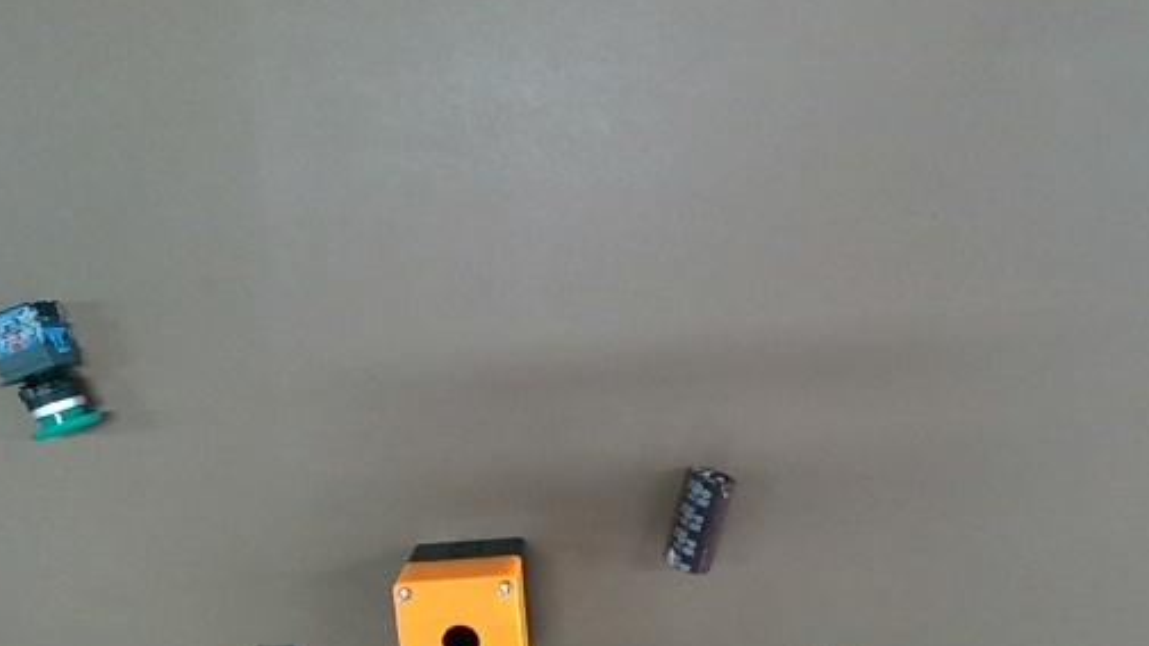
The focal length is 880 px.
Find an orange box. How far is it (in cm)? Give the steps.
Pixel: (460, 597)
Edges: (396, 627), (523, 618)
Size in the image = sqrt((523 - 396)^2 + (627 - 618)^2) = 127 px
Real size ≈ 7.4 cm
Distance = focal length * real size / size in the image = 880 * 7.4 / 127 = 51.3 cm
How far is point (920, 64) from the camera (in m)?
0.530
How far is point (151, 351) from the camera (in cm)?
53.9
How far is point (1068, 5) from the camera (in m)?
0.527
